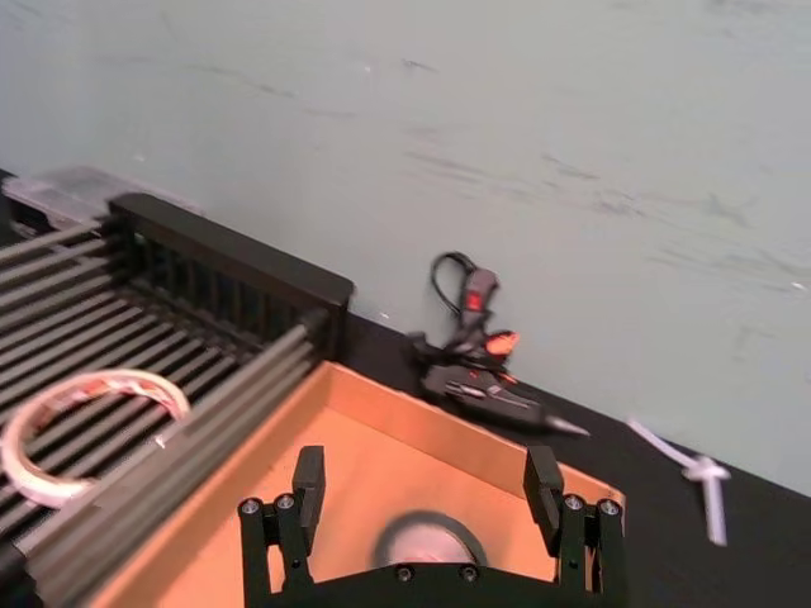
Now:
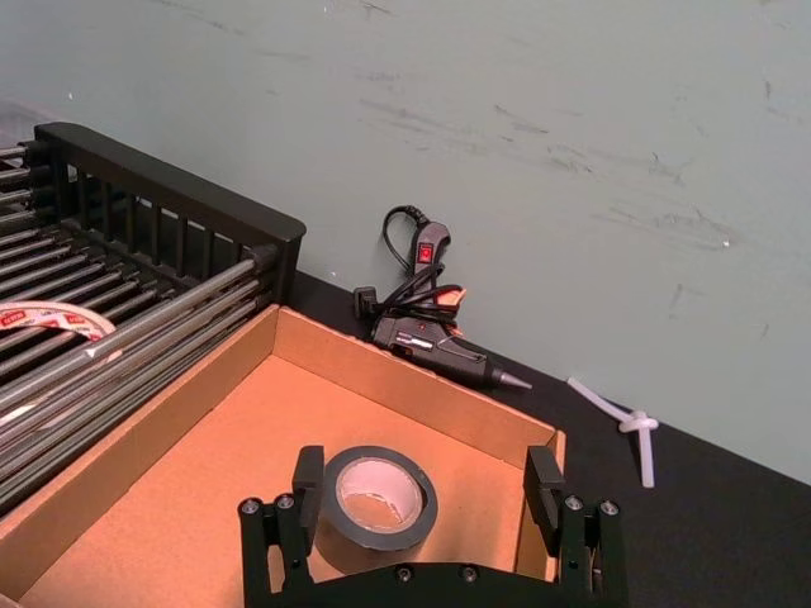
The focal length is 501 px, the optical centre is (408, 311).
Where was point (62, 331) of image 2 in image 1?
[137, 396]
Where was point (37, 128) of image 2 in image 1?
[110, 203]
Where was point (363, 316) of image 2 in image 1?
[413, 362]
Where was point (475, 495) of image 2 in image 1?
[532, 555]
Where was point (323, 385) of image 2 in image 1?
[378, 438]
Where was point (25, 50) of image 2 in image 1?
[100, 120]
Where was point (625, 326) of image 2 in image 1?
[686, 368]
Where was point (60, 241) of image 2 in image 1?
[133, 302]
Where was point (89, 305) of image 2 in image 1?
[159, 369]
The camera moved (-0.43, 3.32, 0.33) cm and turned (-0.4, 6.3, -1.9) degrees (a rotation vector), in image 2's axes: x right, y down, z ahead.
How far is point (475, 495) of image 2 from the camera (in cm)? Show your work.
In image 1: (532, 555)
Lens distortion: small
With the camera's turn undone = (532, 555) rotated by (0.4, -6.3, 1.9) degrees = (467, 549)
Parallax in y = 549 − 495 = 54 px
Pixels from centre = 549 − 311 = 238 px
Depth = (focal length × move down − pixels from centre × move ahead) ÷ parallax = (501 × 3.32 − 238 × 0.33) ÷ 54 = (1663.32 − 78.54) ÷ 54 = 1584.78 ÷ 54 = 29.3 cm
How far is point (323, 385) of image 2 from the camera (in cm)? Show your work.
In image 1: (378, 438)
Lens distortion: small
With the camera's turn undone = (378, 438) rotated by (0.4, -6.3, 1.9) degrees = (318, 434)
Parallax in y = 434 − 385 = 49 px
Pixels from centre = 434 − 311 = 123 px
Depth = (focal length × move down − pixels from centre × move ahead) ÷ parallax = (501 × 3.32 − 123 × 0.33) ÷ 49 = (1663.32 − 40.59) ÷ 49 = 1622.73 ÷ 49 = 33.1 cm
